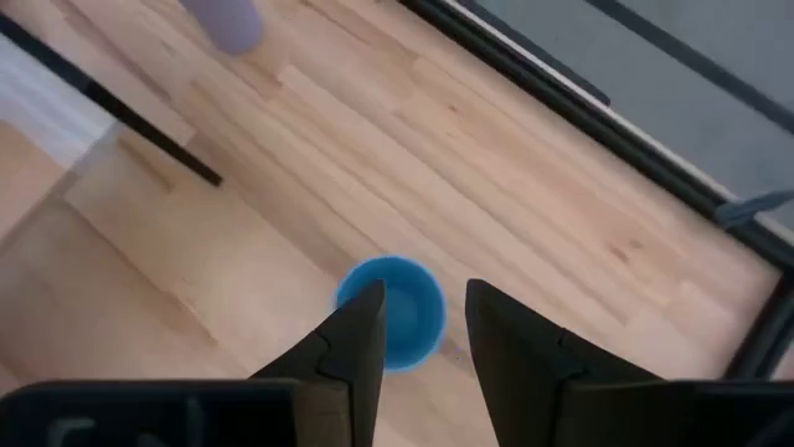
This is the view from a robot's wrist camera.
For the fingertips to be even with the blue cup, the arm must advance 21.9 cm.
To bring the jaws onto the blue cup vertically in the wrist view, the gripper should travel 15.8 cm down.
